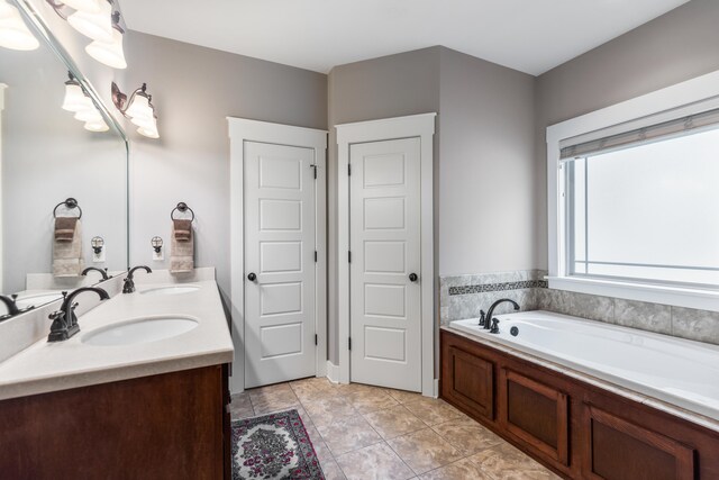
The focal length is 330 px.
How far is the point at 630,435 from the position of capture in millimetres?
1446

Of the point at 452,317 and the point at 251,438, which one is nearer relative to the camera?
the point at 251,438

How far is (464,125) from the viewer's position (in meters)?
2.69

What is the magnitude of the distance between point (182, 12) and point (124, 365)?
2323 millimetres

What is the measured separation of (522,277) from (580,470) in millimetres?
1603

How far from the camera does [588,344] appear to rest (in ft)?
7.95

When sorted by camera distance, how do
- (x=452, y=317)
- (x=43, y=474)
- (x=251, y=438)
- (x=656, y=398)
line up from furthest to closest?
(x=452, y=317), (x=251, y=438), (x=656, y=398), (x=43, y=474)

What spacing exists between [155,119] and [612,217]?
3547 mm

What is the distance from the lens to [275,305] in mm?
2795

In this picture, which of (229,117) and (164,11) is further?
(229,117)

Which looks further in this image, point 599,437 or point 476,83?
point 476,83

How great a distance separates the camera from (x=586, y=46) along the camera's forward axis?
2590mm

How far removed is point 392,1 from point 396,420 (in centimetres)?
274

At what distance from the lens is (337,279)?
9.39ft

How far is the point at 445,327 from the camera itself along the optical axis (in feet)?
8.45

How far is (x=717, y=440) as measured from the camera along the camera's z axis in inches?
47.3

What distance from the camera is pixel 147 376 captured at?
949mm

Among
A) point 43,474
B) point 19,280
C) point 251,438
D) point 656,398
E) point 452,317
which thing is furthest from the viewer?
point 452,317

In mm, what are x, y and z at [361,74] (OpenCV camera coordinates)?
(14, -1382, 2762)

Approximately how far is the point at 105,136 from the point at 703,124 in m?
3.54

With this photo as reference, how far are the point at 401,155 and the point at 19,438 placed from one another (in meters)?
2.48

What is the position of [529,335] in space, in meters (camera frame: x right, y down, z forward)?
(1.35, 0.75, 2.61)

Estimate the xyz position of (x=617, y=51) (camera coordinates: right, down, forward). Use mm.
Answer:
(1913, -1400, 2449)
